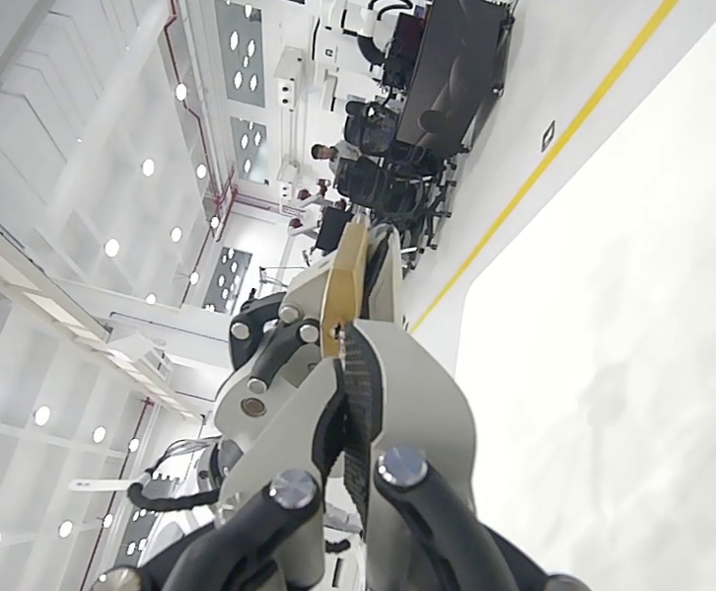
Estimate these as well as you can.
Does pixel (438, 4) appear deeper in the image than pixel (533, 511)?
Answer: yes
Does pixel (681, 405) appear deeper in the image than pixel (515, 383)?
Answer: no
Does pixel (193, 245) appear deeper in the image than pixel (608, 201)?
Answer: yes
How much distance separates the camera from pixel (38, 360)? [centimetres]
Answer: 435.9 cm
Based on this photo, what's the distance between pixel (38, 360) and pixel (515, 383)? [centimetres]
Answer: 514.5 cm
